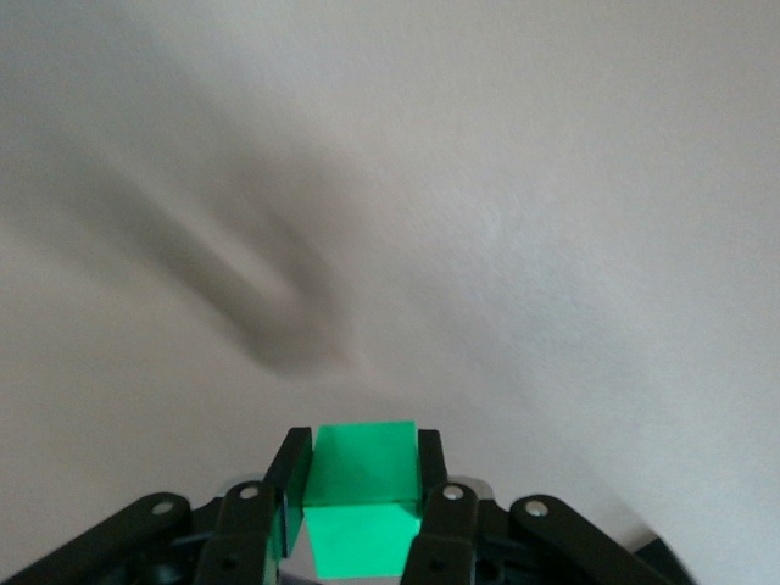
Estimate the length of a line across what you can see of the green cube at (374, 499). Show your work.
Real span ≈ 3.0 cm
Endpoints: (305, 503), (419, 497)
Span in the image = sqrt((419 - 305)^2 + (503 - 497)^2) = 114 px
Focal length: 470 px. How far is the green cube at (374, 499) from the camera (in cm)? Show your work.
Distance from the camera = focal length * real span / span in the image = 470 * 3.0 / 114 = 12.4 cm
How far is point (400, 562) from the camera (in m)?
0.134
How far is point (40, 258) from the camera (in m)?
0.153
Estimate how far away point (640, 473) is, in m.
0.221
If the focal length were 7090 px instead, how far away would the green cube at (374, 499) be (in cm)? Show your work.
Distance from the camera = focal length * real span / span in the image = 7090 * 3.0 / 114 = 186.6 cm
